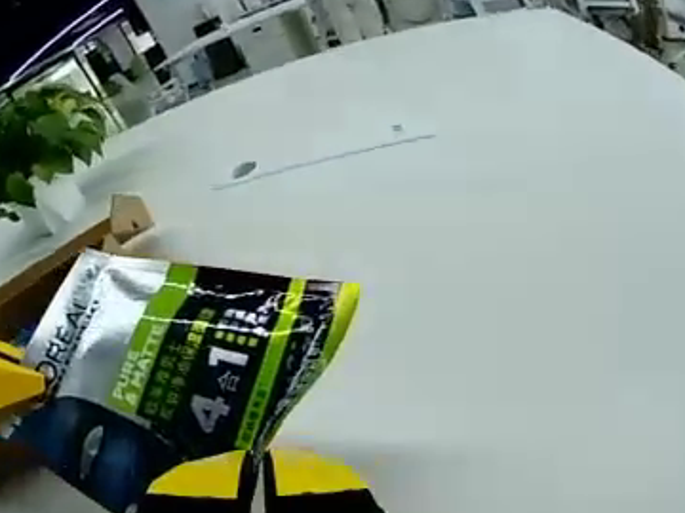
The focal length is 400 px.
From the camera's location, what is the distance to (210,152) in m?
0.62

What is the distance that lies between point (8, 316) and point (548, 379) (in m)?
0.47

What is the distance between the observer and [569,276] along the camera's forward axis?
0.813 ft

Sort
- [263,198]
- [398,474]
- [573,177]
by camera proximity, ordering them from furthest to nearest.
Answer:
[263,198], [573,177], [398,474]

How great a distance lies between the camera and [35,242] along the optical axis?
66.1 cm

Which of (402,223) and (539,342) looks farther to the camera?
(402,223)

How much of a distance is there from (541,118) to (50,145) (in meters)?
0.75

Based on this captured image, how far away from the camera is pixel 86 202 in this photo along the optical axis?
696 millimetres

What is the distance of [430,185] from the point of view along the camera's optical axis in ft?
1.21

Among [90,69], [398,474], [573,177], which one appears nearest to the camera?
[398,474]

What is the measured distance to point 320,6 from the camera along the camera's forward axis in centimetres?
235.7

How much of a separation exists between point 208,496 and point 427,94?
558 mm

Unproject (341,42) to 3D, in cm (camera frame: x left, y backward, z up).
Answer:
(-5.7, -244.5, 143.9)

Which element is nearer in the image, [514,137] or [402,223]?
[402,223]

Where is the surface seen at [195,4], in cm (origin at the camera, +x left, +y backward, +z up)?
(170.5, -419.8, 331.9)

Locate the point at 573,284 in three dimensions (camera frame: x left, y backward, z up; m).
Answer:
(-0.161, -0.242, -0.016)

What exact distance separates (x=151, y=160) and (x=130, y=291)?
65.3 cm

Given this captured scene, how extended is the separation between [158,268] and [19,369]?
8.7 cm

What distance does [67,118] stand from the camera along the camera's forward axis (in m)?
0.58

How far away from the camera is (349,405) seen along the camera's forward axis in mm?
229

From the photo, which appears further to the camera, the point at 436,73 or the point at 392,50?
the point at 392,50

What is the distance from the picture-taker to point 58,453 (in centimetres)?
12.4

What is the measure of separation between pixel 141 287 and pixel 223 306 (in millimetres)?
49
